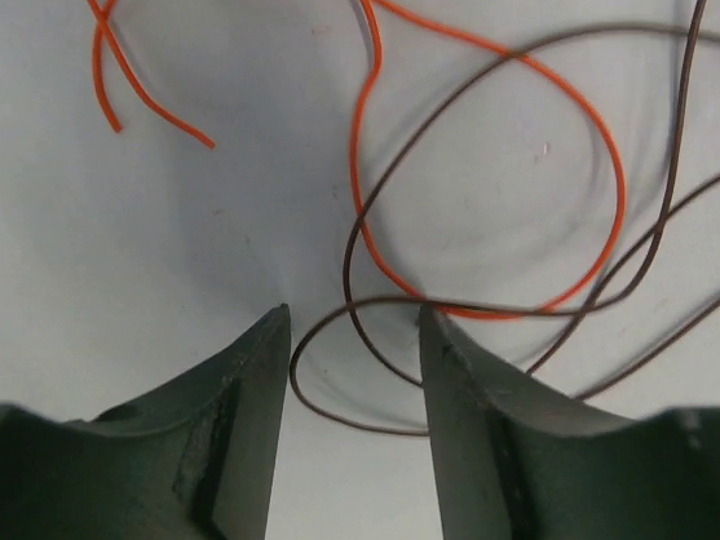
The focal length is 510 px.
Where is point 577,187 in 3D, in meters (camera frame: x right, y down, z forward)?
(0.060, -0.023, 0.138)

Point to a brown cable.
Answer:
(679, 138)

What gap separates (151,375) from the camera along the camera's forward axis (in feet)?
0.524

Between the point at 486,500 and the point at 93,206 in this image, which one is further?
the point at 93,206

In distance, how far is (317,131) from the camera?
131 millimetres

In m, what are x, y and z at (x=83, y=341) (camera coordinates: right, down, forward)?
(-0.085, 0.022, 0.155)

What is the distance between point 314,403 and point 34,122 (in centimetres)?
11.4

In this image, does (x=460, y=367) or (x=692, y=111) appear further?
(x=692, y=111)

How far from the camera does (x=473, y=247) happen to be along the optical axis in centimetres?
14.4

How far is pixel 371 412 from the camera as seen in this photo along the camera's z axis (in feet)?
0.545

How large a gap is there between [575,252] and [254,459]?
104 mm

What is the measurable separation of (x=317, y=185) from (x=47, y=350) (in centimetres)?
10.0

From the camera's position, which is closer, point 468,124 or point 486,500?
point 486,500

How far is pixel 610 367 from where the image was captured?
0.527 ft

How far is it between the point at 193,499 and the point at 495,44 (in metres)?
0.117

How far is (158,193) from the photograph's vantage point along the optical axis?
137 millimetres

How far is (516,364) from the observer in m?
0.160

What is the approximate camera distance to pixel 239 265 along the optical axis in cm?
14.6

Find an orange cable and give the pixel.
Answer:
(621, 187)
